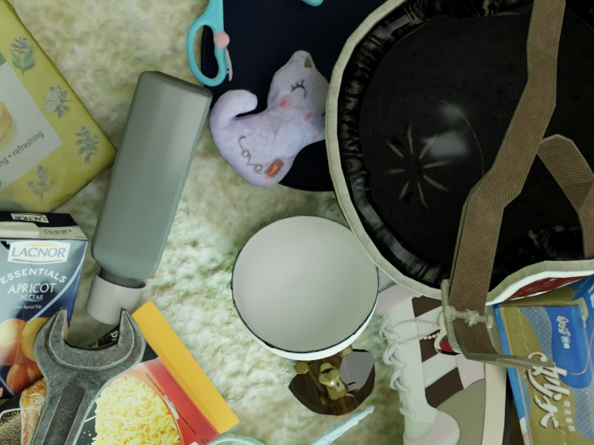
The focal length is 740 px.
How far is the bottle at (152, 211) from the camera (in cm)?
51.2
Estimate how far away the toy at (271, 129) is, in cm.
54.1
